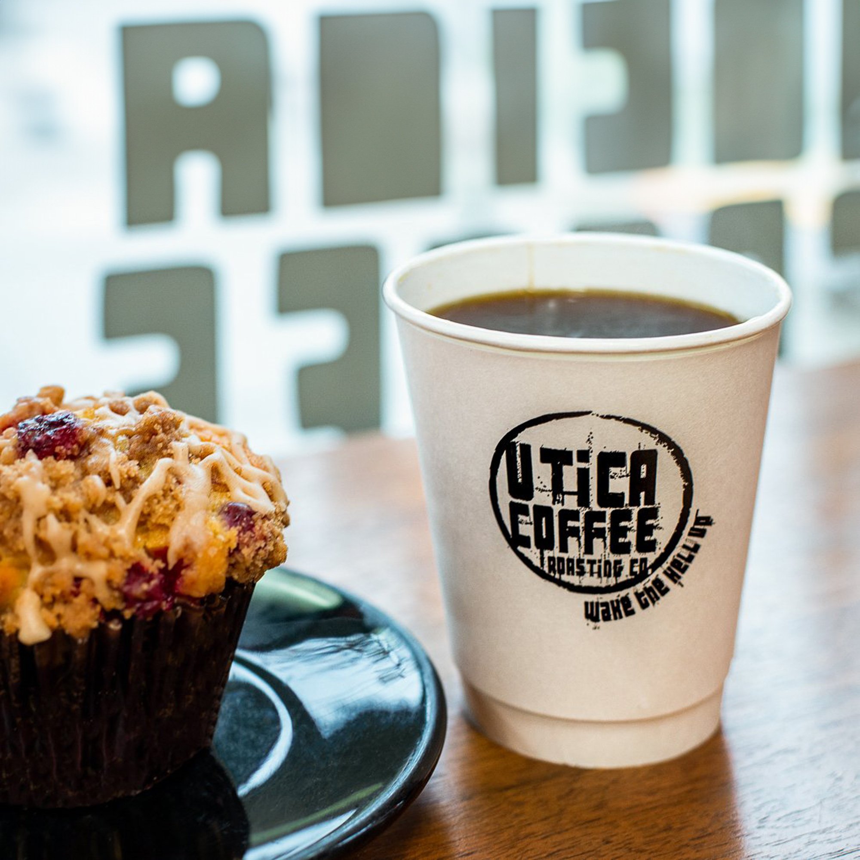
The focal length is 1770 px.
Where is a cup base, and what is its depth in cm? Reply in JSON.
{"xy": [594, 732], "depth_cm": 39.1}
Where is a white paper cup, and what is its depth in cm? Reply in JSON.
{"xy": [590, 491], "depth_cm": 36.4}
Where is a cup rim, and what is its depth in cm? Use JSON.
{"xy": [588, 342], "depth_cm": 35.2}
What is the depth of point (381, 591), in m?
0.473
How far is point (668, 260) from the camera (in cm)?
41.4
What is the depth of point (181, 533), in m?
0.361
